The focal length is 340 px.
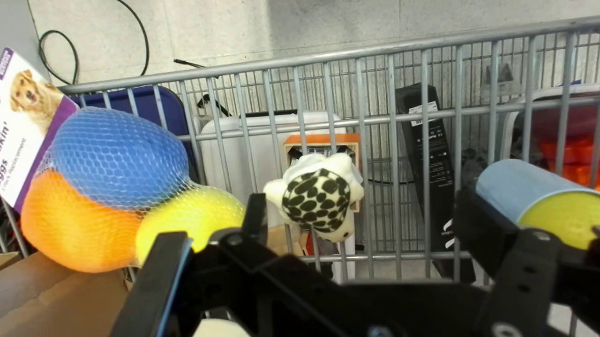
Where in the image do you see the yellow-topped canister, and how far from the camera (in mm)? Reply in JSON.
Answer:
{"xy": [541, 201], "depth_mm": 159}

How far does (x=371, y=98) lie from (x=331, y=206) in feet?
2.19

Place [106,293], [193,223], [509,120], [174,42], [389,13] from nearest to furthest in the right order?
1. [193,223]
2. [106,293]
3. [509,120]
4. [389,13]
5. [174,42]

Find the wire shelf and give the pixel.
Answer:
[327,57]

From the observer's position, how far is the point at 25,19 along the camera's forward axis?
945mm

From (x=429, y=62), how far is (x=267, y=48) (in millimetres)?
408

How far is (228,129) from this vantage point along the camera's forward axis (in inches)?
26.60

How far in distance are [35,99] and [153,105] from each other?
0.42 m

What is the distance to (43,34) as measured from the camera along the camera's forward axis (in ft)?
3.21

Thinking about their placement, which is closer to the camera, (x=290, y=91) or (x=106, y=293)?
(x=106, y=293)

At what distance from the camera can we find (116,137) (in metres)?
0.20

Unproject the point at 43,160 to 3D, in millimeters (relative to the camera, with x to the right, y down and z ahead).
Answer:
(-166, -5, 224)

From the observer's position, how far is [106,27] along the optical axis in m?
0.95

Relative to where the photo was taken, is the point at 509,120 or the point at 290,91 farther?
the point at 290,91

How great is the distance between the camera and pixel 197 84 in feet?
3.11

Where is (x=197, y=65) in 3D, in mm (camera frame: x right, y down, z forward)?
(-281, -285, 949)

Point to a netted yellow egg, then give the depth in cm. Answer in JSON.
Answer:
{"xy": [194, 212], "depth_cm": 21.5}

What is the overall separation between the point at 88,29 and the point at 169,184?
0.99 m

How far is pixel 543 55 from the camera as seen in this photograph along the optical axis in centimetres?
73.7

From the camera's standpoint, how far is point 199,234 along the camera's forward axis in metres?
0.21
